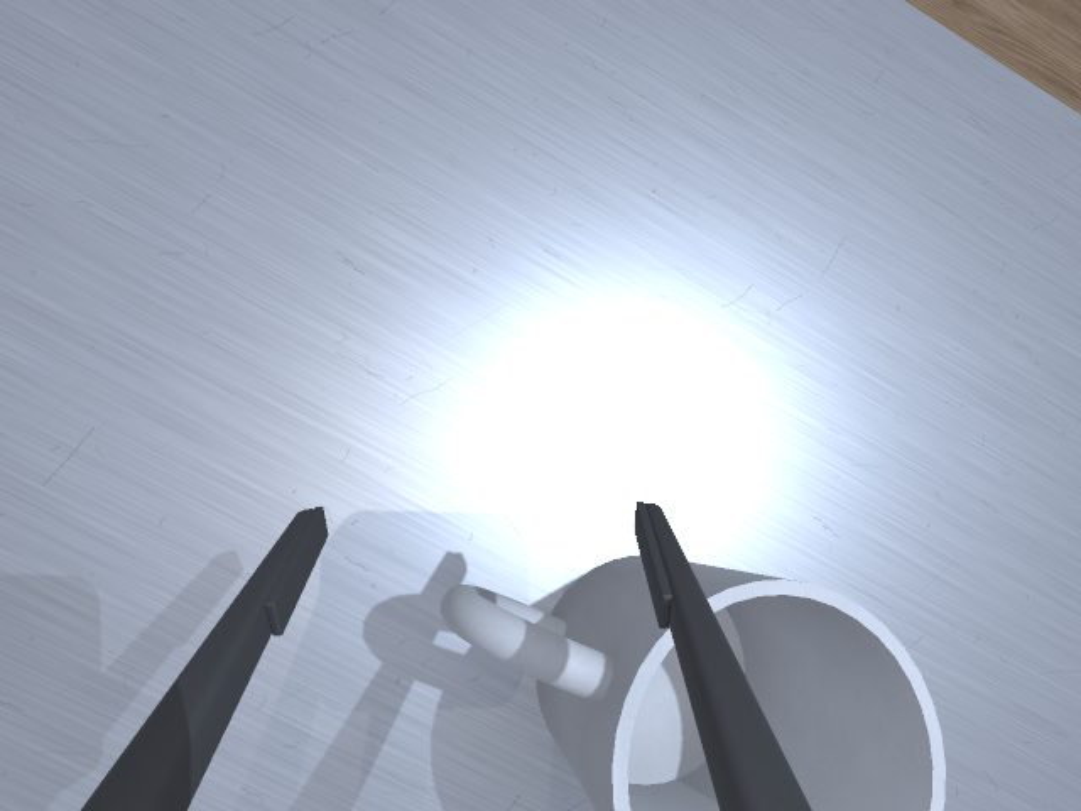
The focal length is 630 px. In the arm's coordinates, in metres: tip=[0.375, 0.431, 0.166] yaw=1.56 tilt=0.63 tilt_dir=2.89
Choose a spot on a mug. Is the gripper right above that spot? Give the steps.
Mug: pixel (787, 654)
Where the gripper would land if it went straight down: (458, 516)
Gap right in the picture ≈ 0.091 m
Gap up in the picture ≈ -0.040 m
Picture right, in the arm's axes = (cos(yaw), sin(yaw)) = (cos(1.56), sin(1.56)) = (0.011, 1.000)
Picture up, in the arm's axes = (-sin(yaw), cos(yaw)) = (-1.000, 0.011)
Move = gap right × picture right + gap up × picture up = 0.091 × (0.011, 1.000) + (-0.040) × (-1.000, 0.011) = (0.041, 0.091) m
Target = tip + move = (0.375, 0.431) + (0.041, 0.091) = (0.416, 0.522) m
Length of the move = √(0.041² + 0.091²) = 0.100 m
Lined up (within 0.02 m)? 0.100 ≥ 0.02, so no
